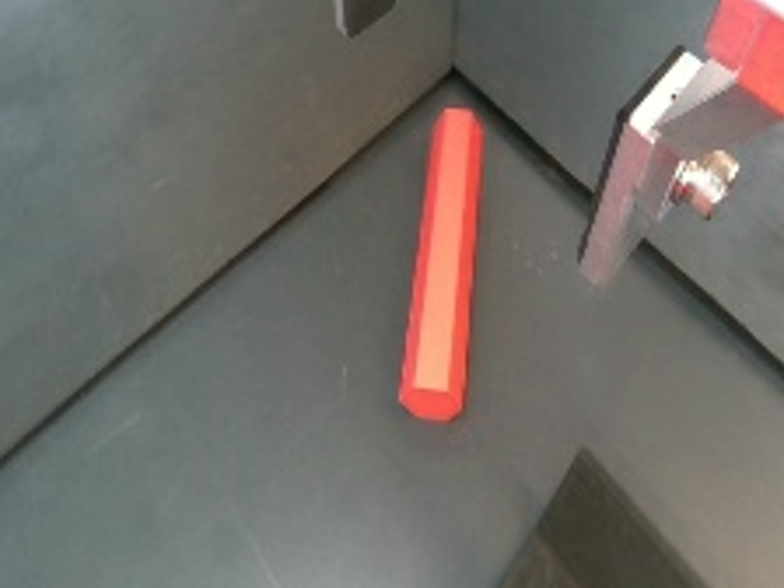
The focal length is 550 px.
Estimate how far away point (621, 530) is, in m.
0.239
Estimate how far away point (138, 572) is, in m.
0.260
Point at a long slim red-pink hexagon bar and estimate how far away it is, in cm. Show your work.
Location: (442, 264)
Edge pixels: (419, 263), (475, 267)
Size in the image = √((475 − 419)² + (267 − 263)²) = 56 px
Physical size ≈ 3.3 cm
Depth = focal length × physical size / size in the image = 550 × 3.3 / 56 = 32.4 cm
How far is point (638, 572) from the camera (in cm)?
23.6
